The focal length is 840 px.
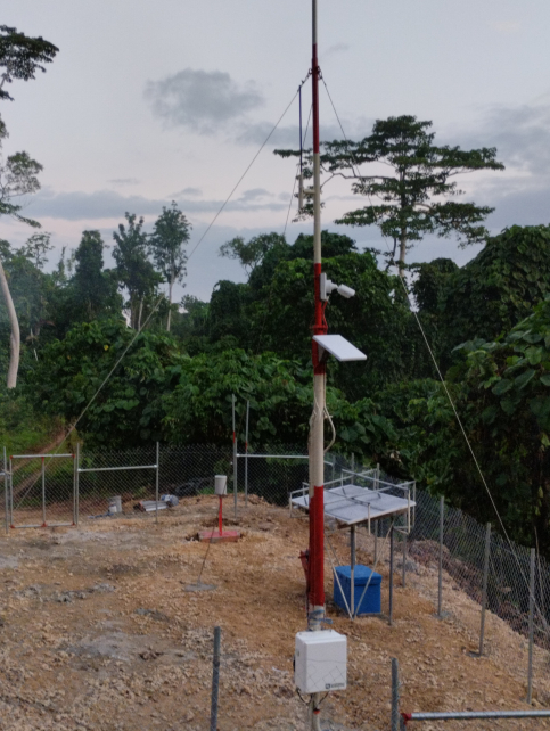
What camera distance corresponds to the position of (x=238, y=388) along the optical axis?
22155 mm

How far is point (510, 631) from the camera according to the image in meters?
12.3

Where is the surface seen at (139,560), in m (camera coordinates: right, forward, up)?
(-2.39, 14.86, -3.45)

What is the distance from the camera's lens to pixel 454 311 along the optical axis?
3178cm

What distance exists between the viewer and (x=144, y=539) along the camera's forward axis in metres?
16.9

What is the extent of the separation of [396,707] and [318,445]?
319 centimetres

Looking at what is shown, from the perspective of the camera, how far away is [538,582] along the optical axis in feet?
38.5

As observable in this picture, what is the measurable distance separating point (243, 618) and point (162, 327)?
4824cm

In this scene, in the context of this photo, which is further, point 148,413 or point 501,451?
point 148,413

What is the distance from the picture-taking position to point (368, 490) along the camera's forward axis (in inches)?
528

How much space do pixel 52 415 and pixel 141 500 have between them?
27.2 ft

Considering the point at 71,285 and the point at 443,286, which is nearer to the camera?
the point at 443,286

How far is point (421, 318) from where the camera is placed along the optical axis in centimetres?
3690

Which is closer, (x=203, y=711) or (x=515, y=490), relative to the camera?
(x=203, y=711)

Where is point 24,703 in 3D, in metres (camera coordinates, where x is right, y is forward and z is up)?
(-2.65, 8.85, -3.57)

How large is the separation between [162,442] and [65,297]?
2970cm

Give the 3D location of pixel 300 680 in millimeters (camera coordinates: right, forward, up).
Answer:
(227, 7629, -2855)

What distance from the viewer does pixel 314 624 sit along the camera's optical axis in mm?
8053

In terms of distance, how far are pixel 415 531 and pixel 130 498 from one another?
8715 mm

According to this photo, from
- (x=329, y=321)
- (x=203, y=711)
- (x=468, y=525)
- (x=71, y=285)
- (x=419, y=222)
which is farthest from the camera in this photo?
(x=71, y=285)

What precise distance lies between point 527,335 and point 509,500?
9.75 feet

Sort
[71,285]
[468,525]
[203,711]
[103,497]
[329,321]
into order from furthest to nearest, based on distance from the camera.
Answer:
1. [71,285]
2. [329,321]
3. [103,497]
4. [468,525]
5. [203,711]

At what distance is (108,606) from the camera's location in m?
12.2
